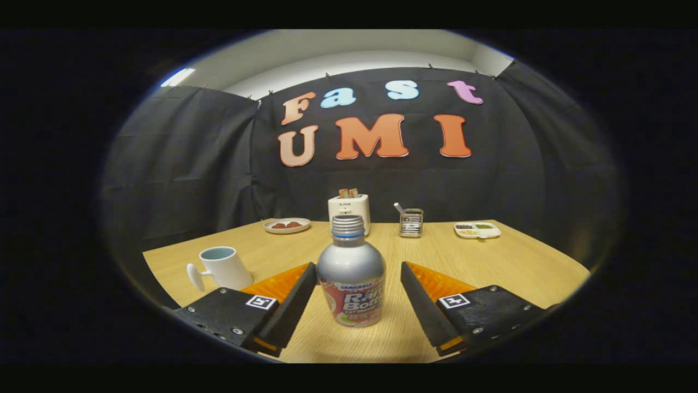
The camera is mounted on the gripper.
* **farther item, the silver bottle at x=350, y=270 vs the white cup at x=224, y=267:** the white cup
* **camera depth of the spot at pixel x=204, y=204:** 647mm
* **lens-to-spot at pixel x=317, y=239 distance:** 539mm
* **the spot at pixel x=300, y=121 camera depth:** 859mm
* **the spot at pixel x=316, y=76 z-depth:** 816mm
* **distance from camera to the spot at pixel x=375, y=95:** 732mm
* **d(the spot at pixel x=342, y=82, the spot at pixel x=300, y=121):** 346mm
